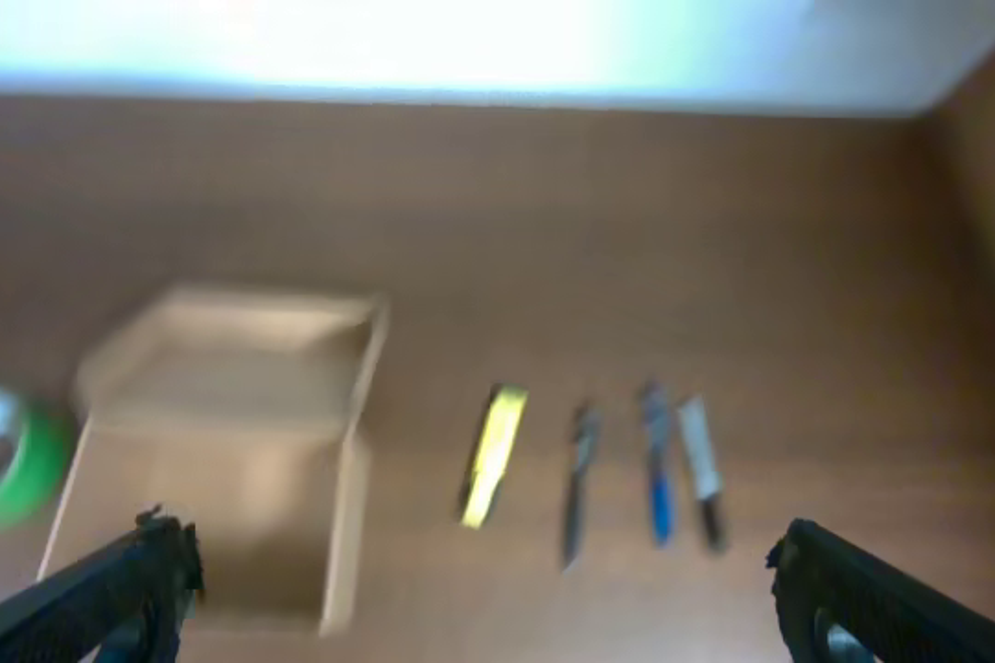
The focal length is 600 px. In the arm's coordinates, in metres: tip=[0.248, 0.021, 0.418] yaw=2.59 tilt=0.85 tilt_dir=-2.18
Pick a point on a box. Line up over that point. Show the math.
Box: pixel (222, 387)
Going straight down, the gripper lands at: (455, 586)
Gap right in the image: about -0.192 m
Gap up in the image: about 0.146 m
Image right, in the arm's axes = (cos(yaw), sin(yaw)) = (cos(2.59), sin(2.59)) = (-0.852, 0.524)
Image up, in the arm's axes = (-sin(yaw), cos(yaw)) = (-0.524, -0.852)
Move = gap right * image right + gap up * image up = -0.192 * (-0.852, 0.524) + 0.146 * (-0.524, -0.852) = (0.087, -0.225) m
New position = tip + move = (0.248, 0.021) + (0.087, -0.225) = (0.335, -0.204) m
Distance to move = sqrt(0.087^2 + (-0.225)^2) = 0.241 m
Lined up to begin with (within 0.02 m)? 0.241 >= 0.02, so no
